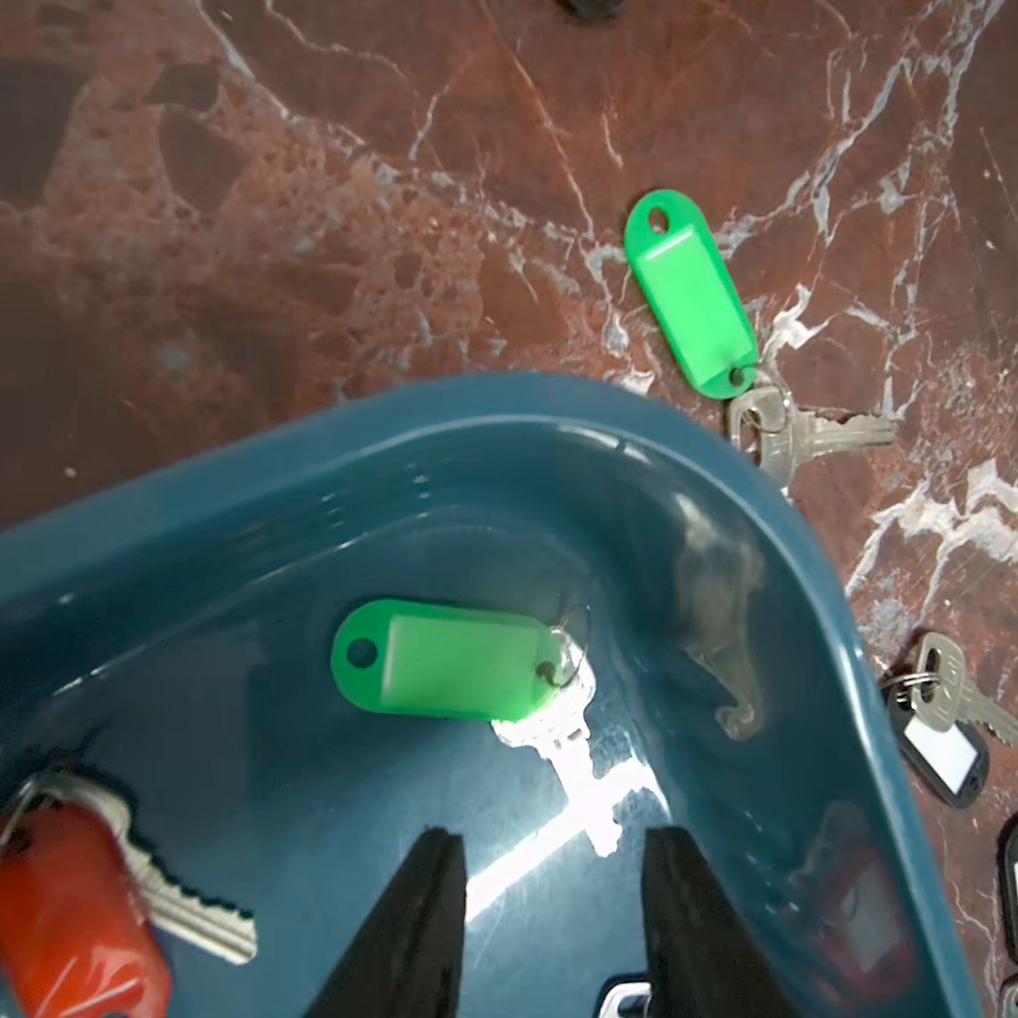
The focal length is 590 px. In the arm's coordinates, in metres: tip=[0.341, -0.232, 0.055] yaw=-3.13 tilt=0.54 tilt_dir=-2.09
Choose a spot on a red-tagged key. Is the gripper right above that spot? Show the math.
Red-tagged key: at (66, 912)
Going straight down, the gripper lands at: (503, 762)
Offset right in the picture ≈ -0.081 m
Offset up in the picture ≈ -0.015 m
Picture right, in the arm's axes = (cos(yaw), sin(yaw)) = (cos(-3.13), sin(-3.13)) = (-1.000, -0.012)
Picture up, in the arm's axes = (-sin(yaw), cos(yaw)) = (0.012, -1.000)
Move = offset right × picture right + offset up × picture up = -0.081 × (-1.000, -0.012) + (-0.015) × (0.012, -1.000) = (0.081, 0.016) m
Target = tip + move = (0.341, -0.232) + (0.081, 0.016) = (0.422, -0.216) m
Distance to move = √(0.081² + 0.016²) = 0.083 m
Lined up (within 0.02 m)? 0.083 ≥ 0.02, so no
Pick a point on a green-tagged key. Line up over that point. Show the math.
Green-tagged key: at (444, 658)
Going straight down, the gripper lands at: (503, 762)
Offset right in the picture ≈ -0.014 m
Offset up in the picture ≈ 0.023 m
Picture right, in the arm's axes = (cos(yaw), sin(yaw)) = (cos(-3.13), sin(-3.13)) = (-1.000, -0.012)
Picture up, in the arm's axes = (-sin(yaw), cos(yaw)) = (0.012, -1.000)
Move = offset right × picture right + offset up × picture up = -0.014 × (-1.000, -0.012) + 0.023 × (0.012, -1.000) = (0.014, -0.023) m
Target = tip + move = (0.341, -0.232) + (0.014, -0.023) = (0.355, -0.255) m
Distance to move = √(0.014² + (-0.023)²) = 0.027 m
Lined up before moving (within 0.02 m)? 0.027 ≥ 0.02, so no
